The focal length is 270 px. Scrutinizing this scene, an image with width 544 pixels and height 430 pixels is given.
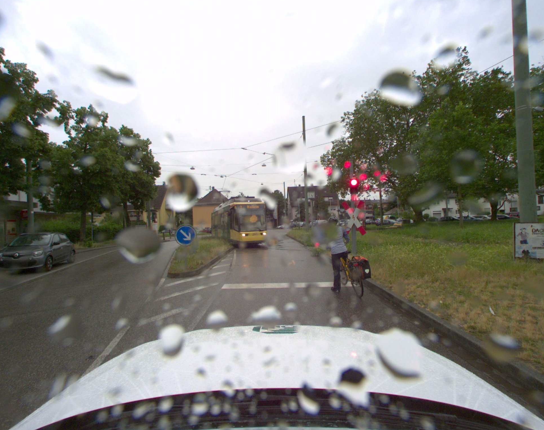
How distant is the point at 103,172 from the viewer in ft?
70.6

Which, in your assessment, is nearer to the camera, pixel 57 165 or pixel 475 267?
pixel 475 267

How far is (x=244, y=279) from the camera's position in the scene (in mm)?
8837

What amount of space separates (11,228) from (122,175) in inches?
378

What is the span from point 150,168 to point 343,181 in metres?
22.7

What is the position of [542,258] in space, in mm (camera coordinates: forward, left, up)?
(6644, -6551, -1052)

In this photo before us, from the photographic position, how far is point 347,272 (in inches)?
238

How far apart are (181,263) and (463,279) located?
773 cm

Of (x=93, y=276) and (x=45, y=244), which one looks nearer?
(x=93, y=276)

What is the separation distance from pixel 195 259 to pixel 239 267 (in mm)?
2432

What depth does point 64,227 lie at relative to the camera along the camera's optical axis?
89.7ft

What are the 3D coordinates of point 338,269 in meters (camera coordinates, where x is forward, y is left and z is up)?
(6.07, -1.48, -1.20)

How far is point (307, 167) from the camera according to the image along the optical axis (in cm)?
2656

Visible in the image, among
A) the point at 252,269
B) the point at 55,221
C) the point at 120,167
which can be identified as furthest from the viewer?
the point at 55,221

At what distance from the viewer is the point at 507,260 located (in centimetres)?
684

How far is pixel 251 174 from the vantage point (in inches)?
953

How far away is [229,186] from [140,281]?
3975 mm

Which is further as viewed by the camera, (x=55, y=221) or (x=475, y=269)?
(x=55, y=221)

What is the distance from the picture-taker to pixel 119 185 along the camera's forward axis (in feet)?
84.9

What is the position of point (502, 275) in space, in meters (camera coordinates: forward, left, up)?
(5.92, -5.00, -1.30)

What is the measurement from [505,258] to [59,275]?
46.3 ft

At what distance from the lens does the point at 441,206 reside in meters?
72.9

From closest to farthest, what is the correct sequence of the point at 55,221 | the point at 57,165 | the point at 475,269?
the point at 475,269 < the point at 57,165 < the point at 55,221
